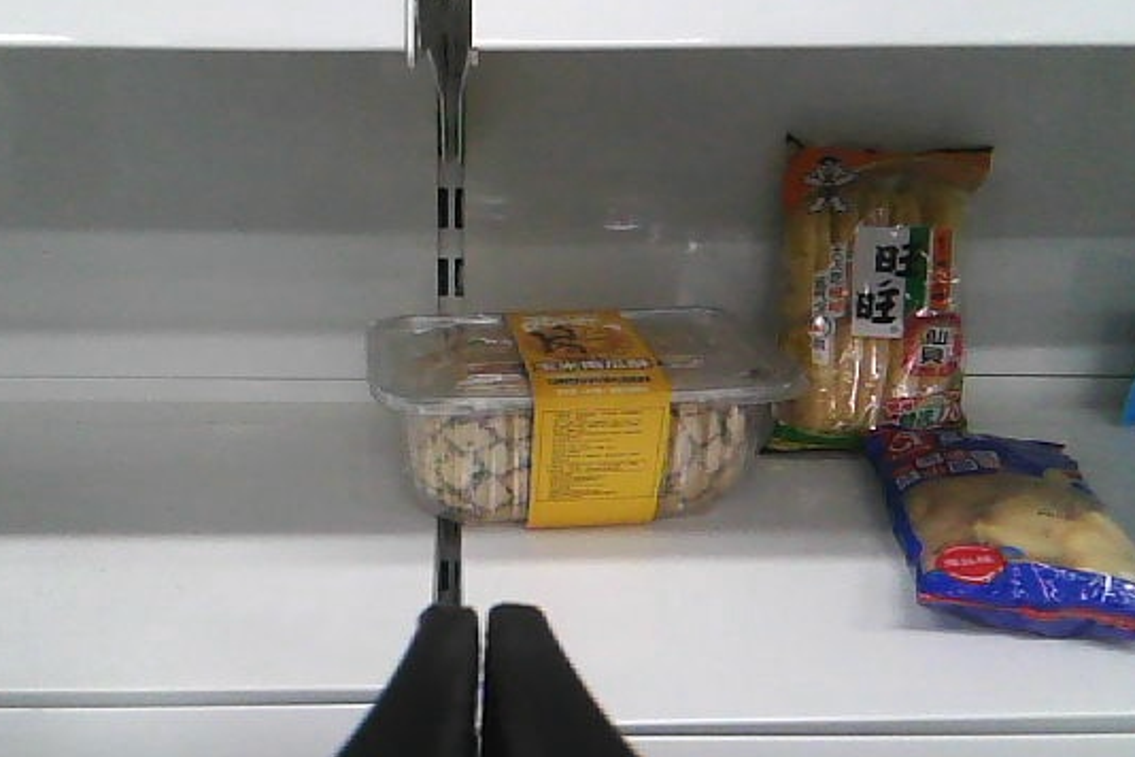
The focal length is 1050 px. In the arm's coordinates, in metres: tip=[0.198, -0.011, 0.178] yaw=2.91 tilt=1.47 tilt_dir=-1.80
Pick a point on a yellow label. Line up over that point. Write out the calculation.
Yellow label: at (600, 383)
Spot straight below the gripper: below the picture
Error right in the picture ≈ 0.067 m
Error up in the picture ≈ 0.410 m
Picture right, in the arm's axes = (cos(yaw), sin(yaw)) = (cos(2.91), sin(2.91)) = (-0.973, 0.230)
Picture up, in the arm's axes = (-sin(yaw), cos(yaw)) = (-0.230, -0.973)
Move = error right × picture right + error up × picture up = 0.067 × (-0.973, 0.230) + 0.410 × (-0.230, -0.973) = (-0.159, -0.384) m
Target = tip + move = (0.198, -0.011) + (-0.159, -0.384) = (0.039, -0.395) m
Distance to move = √((-0.159)² + (-0.384)²) = 0.416 m
Already lined up (within 0.02 m)? 0.416 ≥ 0.02, so no
